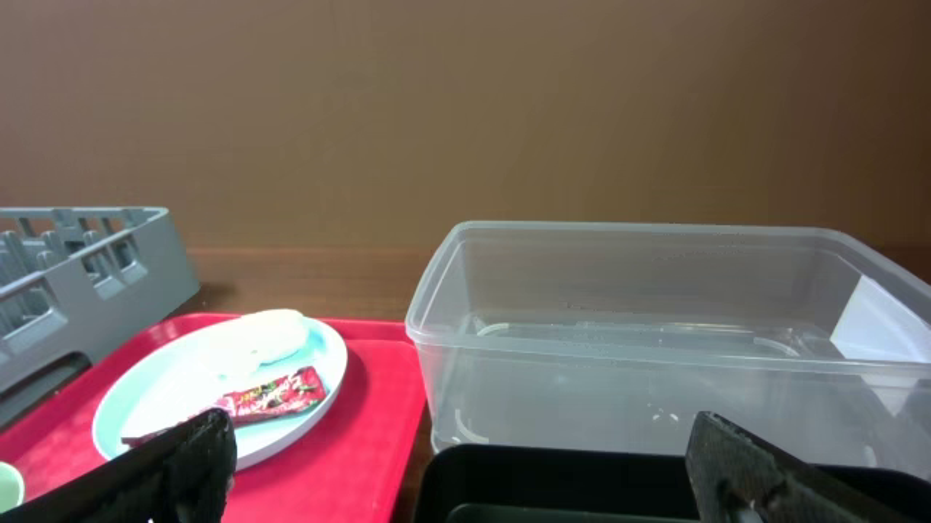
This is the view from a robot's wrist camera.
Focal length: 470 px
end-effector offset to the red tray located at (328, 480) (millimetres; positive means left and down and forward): [87, 184, 144]
